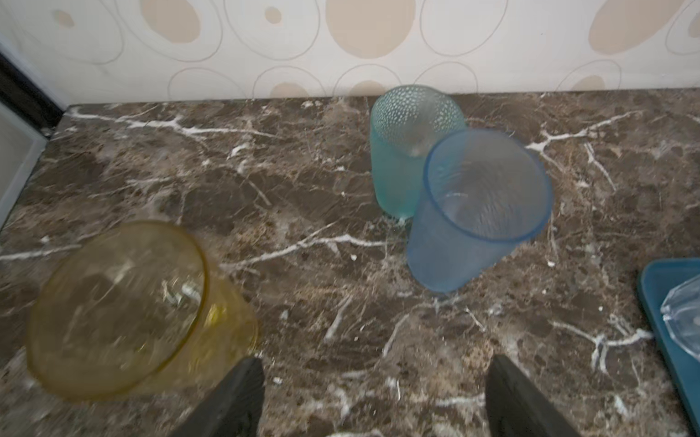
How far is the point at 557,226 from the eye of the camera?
32.9 centimetres

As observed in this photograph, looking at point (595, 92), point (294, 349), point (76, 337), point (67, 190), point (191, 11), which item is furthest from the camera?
point (595, 92)

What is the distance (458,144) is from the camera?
215 millimetres

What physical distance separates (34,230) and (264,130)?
9.91 inches

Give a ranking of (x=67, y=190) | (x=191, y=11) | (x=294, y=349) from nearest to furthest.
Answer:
(x=294, y=349) < (x=191, y=11) < (x=67, y=190)

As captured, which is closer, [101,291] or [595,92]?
[101,291]

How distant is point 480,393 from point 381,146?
0.215 metres

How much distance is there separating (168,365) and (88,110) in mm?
410

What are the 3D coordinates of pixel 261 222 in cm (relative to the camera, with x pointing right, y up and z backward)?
(-9.4, -0.3, -34.1)

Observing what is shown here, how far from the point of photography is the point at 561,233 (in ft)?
1.065

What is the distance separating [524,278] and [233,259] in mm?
296

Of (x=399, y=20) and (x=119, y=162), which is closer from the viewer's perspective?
(x=399, y=20)

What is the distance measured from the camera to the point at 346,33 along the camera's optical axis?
14.40 inches

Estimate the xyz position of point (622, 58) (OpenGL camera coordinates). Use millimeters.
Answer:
(388, 214, -396)

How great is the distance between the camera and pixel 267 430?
0.860ft

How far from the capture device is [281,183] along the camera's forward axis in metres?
0.362

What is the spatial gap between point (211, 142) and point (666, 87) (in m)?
0.667

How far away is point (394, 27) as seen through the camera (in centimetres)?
36.1

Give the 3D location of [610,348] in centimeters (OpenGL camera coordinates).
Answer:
(24.3, -11.3, -27.6)

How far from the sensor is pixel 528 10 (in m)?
0.344

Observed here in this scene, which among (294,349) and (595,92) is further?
(595,92)

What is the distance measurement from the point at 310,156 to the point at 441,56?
0.711 ft

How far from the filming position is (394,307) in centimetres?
29.9
